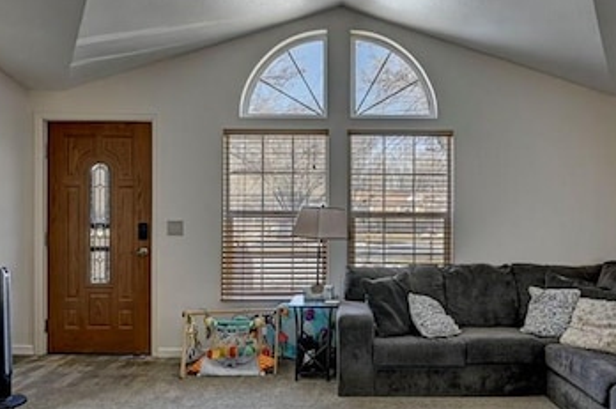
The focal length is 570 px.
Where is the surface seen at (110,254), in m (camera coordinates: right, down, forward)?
(-1.75, 0.45, 5.19)

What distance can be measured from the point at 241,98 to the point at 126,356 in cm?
252

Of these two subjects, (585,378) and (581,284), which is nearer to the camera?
(585,378)

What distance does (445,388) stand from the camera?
387 cm

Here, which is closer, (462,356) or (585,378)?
(585,378)

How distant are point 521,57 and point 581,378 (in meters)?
2.78

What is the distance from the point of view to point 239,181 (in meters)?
5.17

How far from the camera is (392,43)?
5.16 metres

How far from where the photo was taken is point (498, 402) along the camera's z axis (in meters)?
3.71

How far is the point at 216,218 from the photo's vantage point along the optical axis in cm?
514

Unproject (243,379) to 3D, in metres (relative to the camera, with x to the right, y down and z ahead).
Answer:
(-0.50, 1.37, 4.43)

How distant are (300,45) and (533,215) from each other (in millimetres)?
2612

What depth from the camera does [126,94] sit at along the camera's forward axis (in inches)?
205

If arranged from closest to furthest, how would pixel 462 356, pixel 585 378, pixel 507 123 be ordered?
pixel 585 378 → pixel 462 356 → pixel 507 123

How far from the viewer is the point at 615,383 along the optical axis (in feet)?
9.57

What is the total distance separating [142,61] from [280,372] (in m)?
2.91

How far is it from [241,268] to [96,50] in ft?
6.96

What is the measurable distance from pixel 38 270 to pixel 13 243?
37cm

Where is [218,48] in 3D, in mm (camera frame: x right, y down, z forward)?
(-788, -1391, 5222)

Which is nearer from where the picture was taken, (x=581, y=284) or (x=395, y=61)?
(x=581, y=284)

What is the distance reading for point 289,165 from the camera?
5149 millimetres

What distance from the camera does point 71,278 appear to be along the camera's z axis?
5213 mm

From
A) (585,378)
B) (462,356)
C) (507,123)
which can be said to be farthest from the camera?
(507,123)
